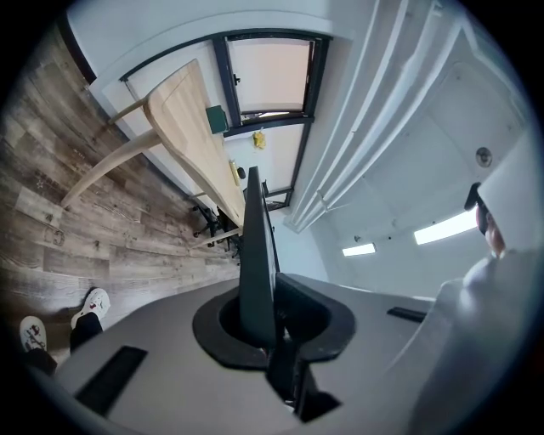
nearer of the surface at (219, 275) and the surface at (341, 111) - the surface at (341, 111)
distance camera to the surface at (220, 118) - 55.9cm
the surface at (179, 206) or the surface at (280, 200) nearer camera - the surface at (179, 206)
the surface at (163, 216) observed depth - 98.0cm
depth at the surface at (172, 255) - 97.0cm
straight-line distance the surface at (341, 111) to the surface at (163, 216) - 200.3cm
